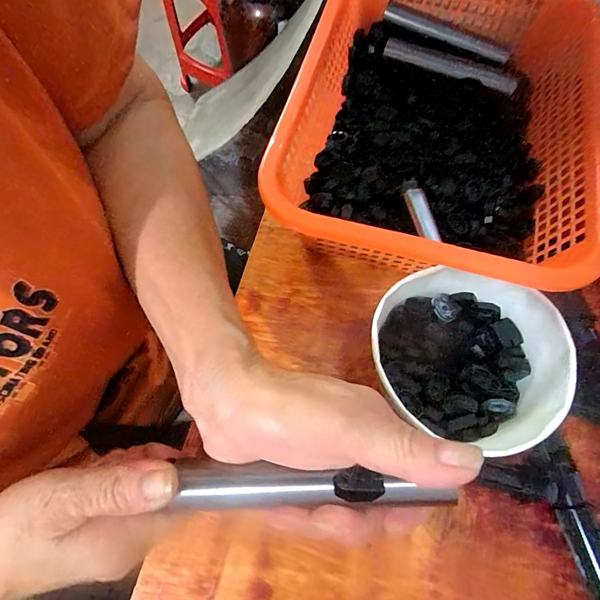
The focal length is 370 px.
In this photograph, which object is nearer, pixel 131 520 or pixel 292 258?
pixel 131 520

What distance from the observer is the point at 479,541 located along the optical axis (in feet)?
0.860

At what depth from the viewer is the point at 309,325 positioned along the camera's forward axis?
322 mm

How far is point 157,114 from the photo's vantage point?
0.808ft

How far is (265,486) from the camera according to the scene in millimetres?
183

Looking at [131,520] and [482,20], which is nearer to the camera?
[131,520]

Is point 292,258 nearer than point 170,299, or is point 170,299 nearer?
point 170,299

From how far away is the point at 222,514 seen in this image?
268mm

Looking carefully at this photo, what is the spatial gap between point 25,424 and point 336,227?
0.725ft

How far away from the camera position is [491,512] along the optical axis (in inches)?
10.47

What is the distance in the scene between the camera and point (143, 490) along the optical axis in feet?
0.576

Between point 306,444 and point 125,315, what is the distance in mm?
164

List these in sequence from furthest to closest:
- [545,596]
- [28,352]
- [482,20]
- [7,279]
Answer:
[482,20]
[545,596]
[28,352]
[7,279]

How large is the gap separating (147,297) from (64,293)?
0.041 m

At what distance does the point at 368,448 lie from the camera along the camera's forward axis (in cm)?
15.7

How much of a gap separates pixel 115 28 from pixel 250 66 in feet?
2.268

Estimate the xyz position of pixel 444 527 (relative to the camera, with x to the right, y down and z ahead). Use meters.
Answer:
(0.103, 0.163, 0.263)

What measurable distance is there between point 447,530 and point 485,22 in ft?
1.585

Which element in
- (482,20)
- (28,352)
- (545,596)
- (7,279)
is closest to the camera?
(7,279)

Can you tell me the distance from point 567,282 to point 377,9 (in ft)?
1.154

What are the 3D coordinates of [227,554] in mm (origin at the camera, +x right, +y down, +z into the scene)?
(-51, 180, 260)

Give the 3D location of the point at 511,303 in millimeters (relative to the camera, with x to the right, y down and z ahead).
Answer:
(161, 2, 280)

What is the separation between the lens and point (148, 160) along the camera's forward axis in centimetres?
23.2
